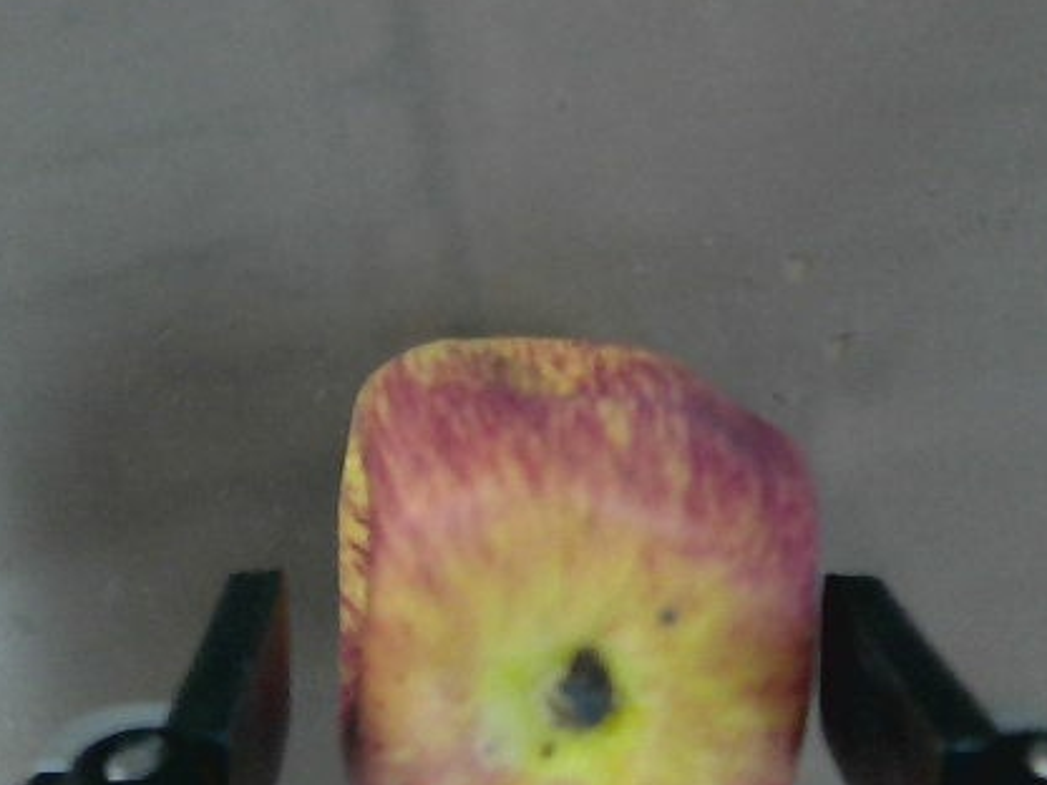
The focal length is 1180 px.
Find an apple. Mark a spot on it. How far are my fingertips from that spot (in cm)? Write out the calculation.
Where the fingertips would meet: at (536, 533), depth ≈ 15.9 cm
Apple: at (577, 537), depth ≈ 13.0 cm
Forward = object depth - fingertip depth = 13.0 - 15.9 = -2.9 cm
Right of the fingertips ≈ 0.2 cm
Down from the fingertips ≈ -0.7 cm
Distance = √(forward² + right² + down²) = √((-2.9)² + 0.2² + (-0.7)²) = 3.0 cm
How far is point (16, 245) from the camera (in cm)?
18.9
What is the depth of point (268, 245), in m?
0.187
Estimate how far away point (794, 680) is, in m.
0.134
